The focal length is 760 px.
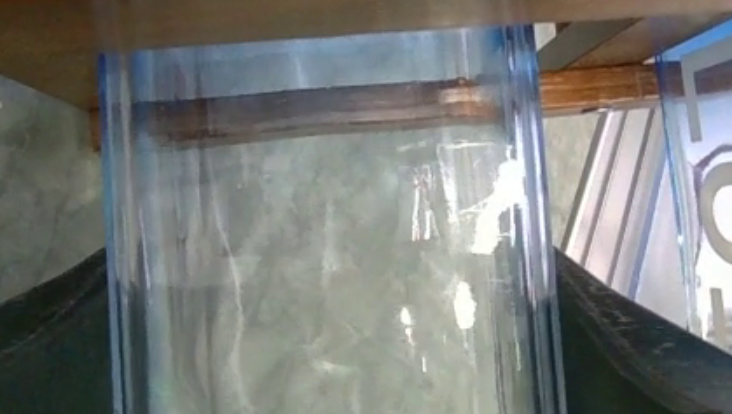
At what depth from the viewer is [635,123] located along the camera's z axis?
1.387 ft

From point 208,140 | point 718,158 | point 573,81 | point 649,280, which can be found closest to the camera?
point 208,140

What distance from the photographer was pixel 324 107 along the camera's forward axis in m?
0.10

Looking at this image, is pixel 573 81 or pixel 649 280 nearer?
pixel 573 81

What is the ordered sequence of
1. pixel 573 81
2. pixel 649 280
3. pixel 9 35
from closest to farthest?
1. pixel 9 35
2. pixel 573 81
3. pixel 649 280

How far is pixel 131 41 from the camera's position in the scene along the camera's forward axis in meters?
0.07

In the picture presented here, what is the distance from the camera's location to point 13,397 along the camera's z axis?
0.07 metres

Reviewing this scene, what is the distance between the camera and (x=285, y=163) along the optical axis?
10.1cm

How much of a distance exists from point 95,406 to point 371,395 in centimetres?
3.4

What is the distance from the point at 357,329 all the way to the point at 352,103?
0.098 feet

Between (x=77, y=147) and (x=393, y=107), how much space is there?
9.4 centimetres

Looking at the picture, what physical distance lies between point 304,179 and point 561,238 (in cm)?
26.0

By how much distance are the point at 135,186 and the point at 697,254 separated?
11.2 centimetres

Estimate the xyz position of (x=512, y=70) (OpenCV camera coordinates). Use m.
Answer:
(0.020, -0.019, 0.103)

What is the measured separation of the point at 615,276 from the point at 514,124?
0.30m

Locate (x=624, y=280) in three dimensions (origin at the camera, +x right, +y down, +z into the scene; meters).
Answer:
(0.134, 0.038, 0.392)

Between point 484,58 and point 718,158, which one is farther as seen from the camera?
point 718,158

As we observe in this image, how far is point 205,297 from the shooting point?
10.0cm

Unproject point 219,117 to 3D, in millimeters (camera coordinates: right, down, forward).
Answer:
(-19, -12, 100)

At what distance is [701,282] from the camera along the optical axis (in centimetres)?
15.3

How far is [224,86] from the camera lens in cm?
10.0

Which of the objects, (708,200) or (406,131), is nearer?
(406,131)

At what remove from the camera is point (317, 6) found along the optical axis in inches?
2.46
